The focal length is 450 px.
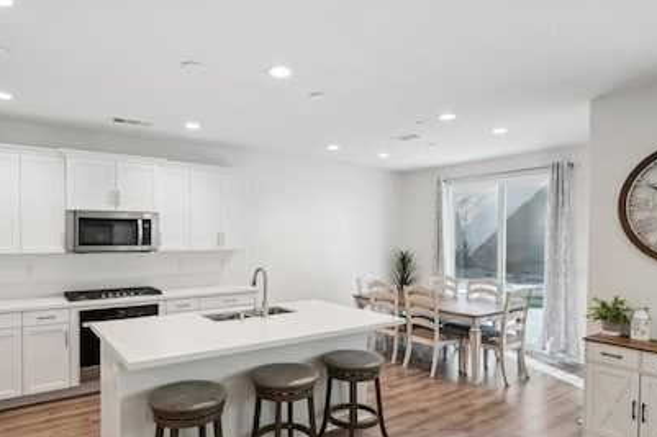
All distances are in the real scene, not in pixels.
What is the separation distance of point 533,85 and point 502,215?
349 centimetres

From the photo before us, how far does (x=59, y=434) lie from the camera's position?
321cm

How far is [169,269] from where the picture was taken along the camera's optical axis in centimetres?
517

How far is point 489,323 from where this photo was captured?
5.37 meters

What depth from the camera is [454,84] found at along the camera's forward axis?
331 cm

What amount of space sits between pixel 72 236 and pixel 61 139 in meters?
1.05

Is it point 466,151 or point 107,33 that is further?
point 466,151

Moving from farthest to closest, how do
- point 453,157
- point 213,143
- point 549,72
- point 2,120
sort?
point 453,157 > point 213,143 > point 2,120 > point 549,72

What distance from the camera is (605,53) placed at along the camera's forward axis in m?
2.78

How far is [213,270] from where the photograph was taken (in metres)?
5.52

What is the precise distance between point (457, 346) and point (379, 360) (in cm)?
237

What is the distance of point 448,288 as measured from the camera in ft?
21.6

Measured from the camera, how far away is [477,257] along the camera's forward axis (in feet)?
22.7

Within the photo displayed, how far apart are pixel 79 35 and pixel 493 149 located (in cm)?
478

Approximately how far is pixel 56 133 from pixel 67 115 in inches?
23.3

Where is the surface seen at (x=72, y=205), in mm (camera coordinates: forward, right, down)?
(4265, -2464, -114)

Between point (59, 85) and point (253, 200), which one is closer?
point (59, 85)

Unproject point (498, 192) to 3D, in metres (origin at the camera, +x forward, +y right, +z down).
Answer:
(6.66, 2.44, -0.35)

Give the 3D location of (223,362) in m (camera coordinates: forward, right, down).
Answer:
(2.88, -0.70, 0.96)

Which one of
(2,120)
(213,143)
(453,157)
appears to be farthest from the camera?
(453,157)

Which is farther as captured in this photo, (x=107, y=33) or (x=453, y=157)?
(x=453, y=157)

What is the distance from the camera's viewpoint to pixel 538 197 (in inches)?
246

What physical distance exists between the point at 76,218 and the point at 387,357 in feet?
12.7
